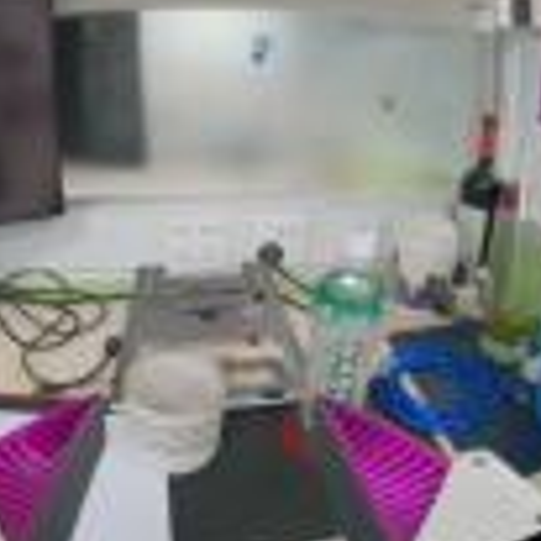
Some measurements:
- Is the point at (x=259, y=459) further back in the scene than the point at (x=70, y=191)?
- No.
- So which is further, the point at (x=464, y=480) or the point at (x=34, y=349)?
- The point at (x=34, y=349).
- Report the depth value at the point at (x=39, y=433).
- About 0.118 metres.
